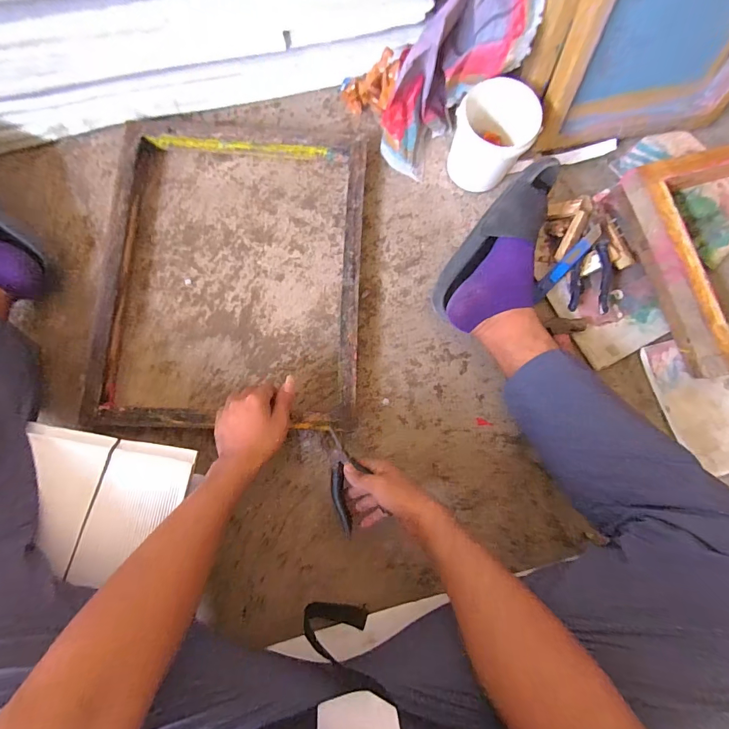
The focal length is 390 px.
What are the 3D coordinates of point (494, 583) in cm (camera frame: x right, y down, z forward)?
(13.1, 22.0, 39.2)

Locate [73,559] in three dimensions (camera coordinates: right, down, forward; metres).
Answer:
(-0.332, 0.222, 0.445)

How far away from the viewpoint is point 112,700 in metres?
0.273

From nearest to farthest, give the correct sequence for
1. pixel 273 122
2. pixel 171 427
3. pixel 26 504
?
1. pixel 26 504
2. pixel 171 427
3. pixel 273 122

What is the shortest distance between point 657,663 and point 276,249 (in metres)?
0.693

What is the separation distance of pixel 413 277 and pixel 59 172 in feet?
1.991

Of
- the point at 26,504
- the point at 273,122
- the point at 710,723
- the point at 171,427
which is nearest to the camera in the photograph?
the point at 710,723

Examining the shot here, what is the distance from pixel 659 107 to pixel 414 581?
2.899ft

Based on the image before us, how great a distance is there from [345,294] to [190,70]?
0.429 meters

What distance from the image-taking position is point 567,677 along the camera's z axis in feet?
1.069

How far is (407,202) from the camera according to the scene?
0.687 meters

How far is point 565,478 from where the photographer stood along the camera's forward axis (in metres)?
0.501

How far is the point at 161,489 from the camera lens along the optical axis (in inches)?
18.68

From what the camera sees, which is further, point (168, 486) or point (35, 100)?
point (35, 100)

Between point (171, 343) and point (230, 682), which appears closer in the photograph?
point (230, 682)

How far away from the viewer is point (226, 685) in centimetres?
42.5

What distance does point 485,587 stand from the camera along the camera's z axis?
1.293ft

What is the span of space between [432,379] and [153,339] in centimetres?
45.1

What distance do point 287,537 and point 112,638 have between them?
1.022 ft

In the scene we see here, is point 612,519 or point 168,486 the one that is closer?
point 612,519

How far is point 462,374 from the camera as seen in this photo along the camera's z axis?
25.31 inches

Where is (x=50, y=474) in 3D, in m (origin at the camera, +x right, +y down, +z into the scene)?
(-0.366, 0.128, 0.455)

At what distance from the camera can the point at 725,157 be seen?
614mm
